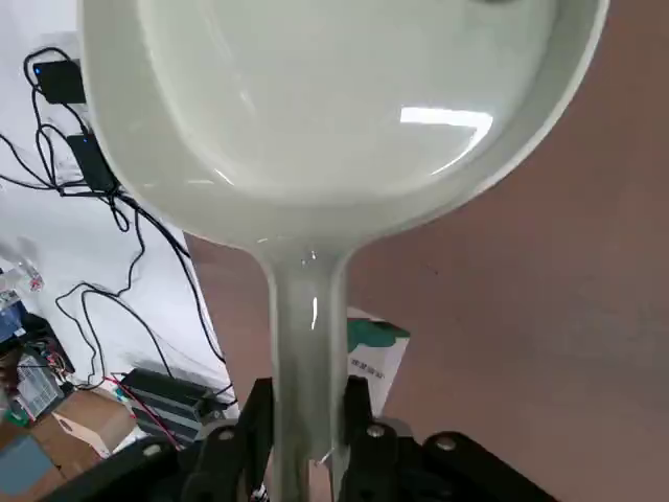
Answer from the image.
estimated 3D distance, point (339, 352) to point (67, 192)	72.7 centimetres.
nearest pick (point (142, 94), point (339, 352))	Point (339, 352).
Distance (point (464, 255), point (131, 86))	34.9 centimetres.
